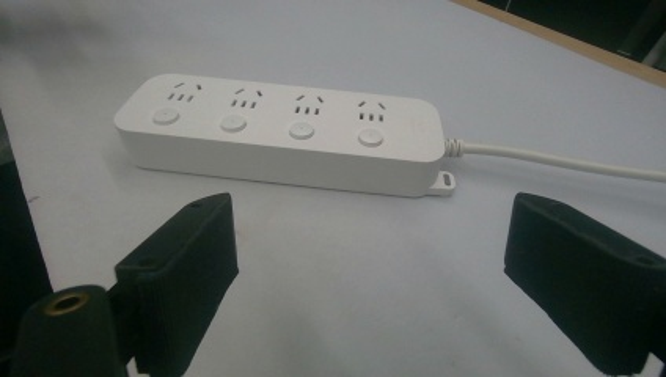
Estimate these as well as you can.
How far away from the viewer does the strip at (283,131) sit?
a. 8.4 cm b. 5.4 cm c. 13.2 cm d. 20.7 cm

d.

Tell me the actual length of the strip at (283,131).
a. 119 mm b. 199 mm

b.

